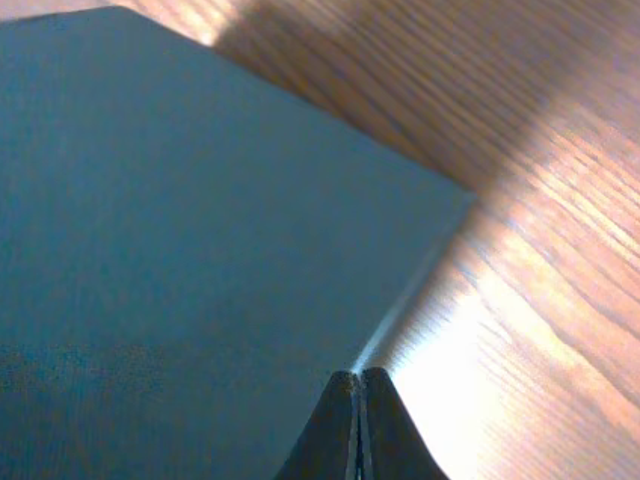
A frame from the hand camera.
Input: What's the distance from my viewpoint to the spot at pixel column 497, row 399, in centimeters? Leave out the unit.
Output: 29.0
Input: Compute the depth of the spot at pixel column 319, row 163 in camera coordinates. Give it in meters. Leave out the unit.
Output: 0.214
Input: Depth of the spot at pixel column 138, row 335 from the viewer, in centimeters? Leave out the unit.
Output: 13.0
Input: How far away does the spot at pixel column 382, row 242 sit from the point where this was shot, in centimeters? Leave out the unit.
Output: 18.9
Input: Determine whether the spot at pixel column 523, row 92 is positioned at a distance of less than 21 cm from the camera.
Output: No.
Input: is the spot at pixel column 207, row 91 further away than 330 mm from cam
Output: No.
